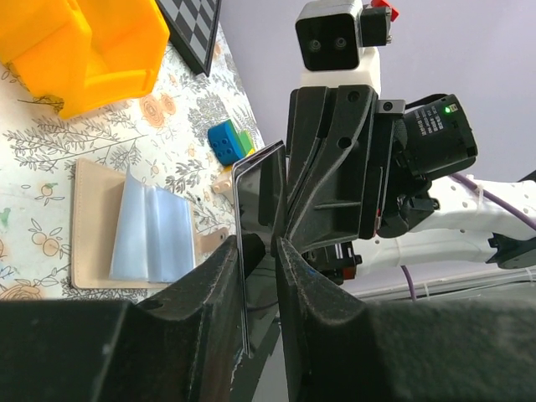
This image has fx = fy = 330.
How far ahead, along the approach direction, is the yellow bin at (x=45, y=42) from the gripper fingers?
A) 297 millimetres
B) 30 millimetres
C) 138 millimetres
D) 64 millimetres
C
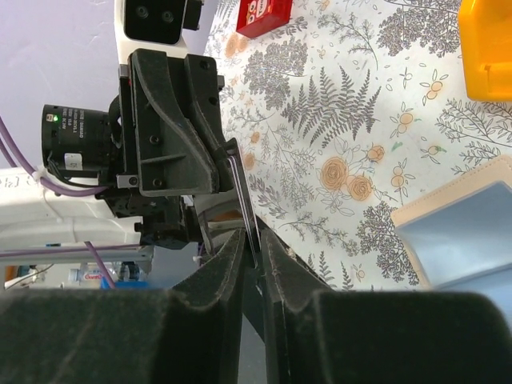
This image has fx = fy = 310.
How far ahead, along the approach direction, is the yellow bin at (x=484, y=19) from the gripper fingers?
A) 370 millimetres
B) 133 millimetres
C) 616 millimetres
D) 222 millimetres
B
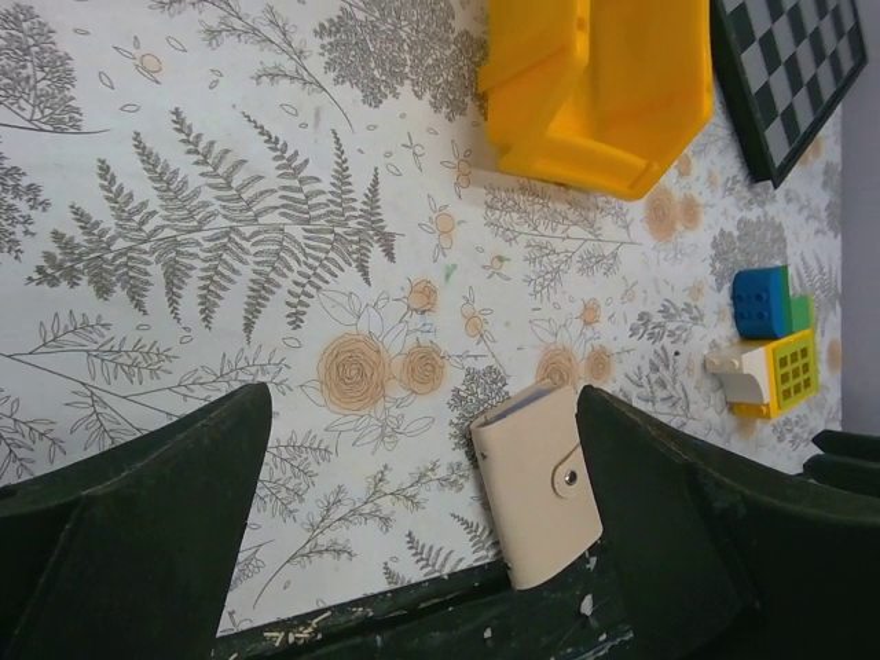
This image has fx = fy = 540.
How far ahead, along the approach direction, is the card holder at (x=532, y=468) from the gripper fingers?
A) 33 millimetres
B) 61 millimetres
B
